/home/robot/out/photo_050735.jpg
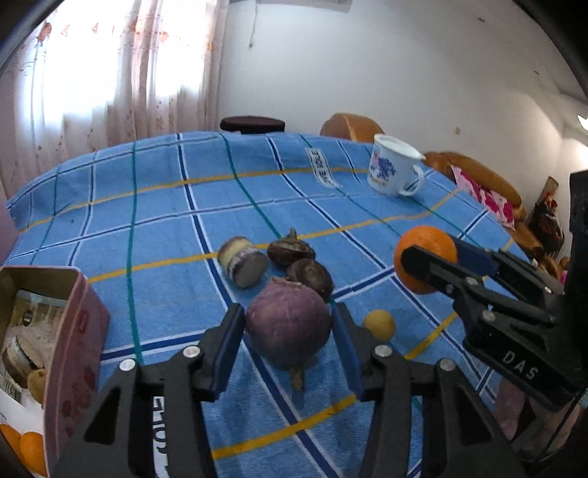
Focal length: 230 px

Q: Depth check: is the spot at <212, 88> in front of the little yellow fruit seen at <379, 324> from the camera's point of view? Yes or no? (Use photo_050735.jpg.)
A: No.
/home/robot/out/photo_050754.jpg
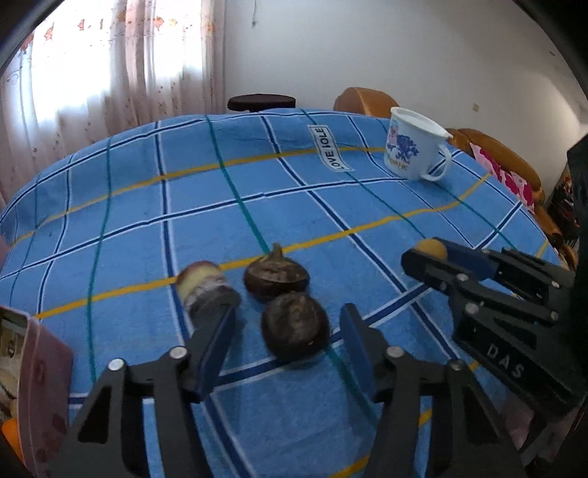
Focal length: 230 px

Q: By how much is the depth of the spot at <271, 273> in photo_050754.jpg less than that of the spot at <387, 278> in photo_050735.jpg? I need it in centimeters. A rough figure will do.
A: 7 cm.
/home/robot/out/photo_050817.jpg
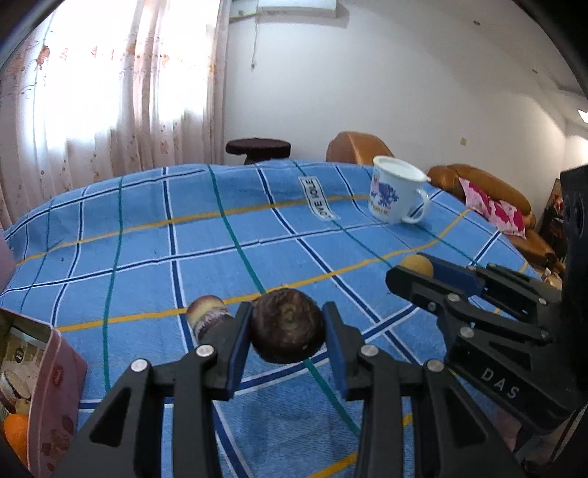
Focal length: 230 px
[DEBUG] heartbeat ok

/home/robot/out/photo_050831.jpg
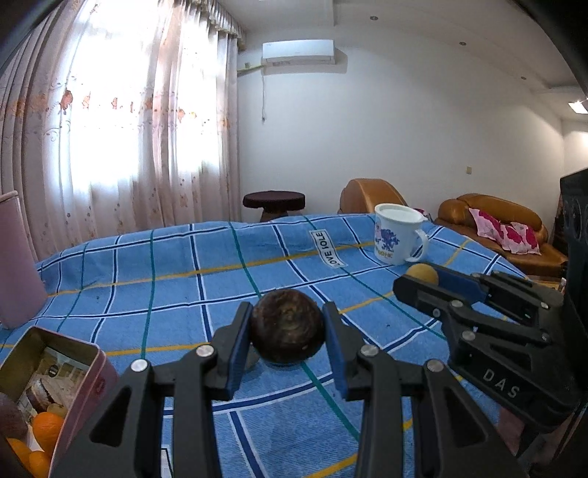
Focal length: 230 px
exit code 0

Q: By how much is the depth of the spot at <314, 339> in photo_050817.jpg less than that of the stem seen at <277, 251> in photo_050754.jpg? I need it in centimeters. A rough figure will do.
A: 4 cm.
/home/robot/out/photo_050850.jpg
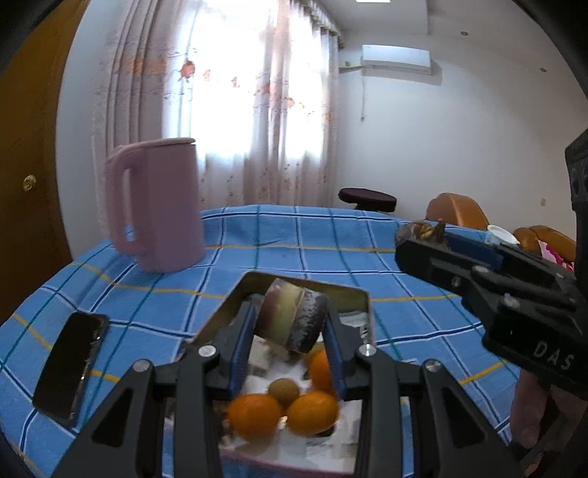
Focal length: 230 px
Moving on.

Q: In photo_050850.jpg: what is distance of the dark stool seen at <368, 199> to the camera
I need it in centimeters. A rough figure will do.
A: 201 cm.
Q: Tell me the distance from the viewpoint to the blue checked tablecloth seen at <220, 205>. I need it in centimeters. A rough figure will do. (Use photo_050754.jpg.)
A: 21 cm.
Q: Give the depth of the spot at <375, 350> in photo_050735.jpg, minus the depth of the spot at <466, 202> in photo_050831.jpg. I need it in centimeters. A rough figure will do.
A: -188 cm.
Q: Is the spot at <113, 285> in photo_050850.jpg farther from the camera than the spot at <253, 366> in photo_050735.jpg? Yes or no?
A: Yes.
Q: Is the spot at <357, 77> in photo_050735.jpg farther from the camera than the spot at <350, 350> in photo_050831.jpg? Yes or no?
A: Yes.
